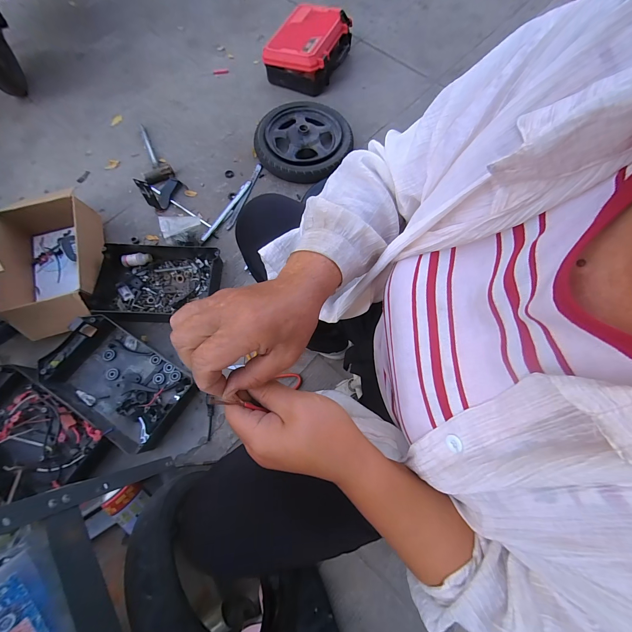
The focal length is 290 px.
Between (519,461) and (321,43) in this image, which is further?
(321,43)

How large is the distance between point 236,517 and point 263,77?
5.094ft

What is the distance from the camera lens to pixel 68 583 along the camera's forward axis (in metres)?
0.324

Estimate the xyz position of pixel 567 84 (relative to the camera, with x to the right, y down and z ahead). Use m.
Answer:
(0.153, -0.141, 0.176)

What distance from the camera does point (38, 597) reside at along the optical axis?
12.64 inches

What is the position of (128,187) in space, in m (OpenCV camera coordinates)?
(-0.659, -0.449, 1.016)

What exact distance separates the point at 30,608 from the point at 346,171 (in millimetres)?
593

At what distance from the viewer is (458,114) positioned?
24.2 centimetres

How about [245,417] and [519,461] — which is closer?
[519,461]

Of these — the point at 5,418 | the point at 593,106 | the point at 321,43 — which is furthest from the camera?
the point at 321,43

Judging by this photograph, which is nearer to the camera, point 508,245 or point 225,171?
point 508,245

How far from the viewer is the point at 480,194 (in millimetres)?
224

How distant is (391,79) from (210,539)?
5.602 ft

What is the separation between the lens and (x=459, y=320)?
0.238 m

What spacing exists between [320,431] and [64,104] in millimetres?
1716

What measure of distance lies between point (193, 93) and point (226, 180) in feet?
1.706

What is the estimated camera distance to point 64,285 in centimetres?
88.8

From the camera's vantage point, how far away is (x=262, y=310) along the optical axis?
212 millimetres

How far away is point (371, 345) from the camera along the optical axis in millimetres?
415

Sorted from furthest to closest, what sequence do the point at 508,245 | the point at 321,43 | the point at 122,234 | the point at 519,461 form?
the point at 321,43 > the point at 122,234 > the point at 508,245 > the point at 519,461

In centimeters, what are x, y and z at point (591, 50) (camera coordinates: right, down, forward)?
(15.7, -15.1, 16.5)

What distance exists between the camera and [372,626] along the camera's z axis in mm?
626

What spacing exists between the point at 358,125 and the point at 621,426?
128.8 cm
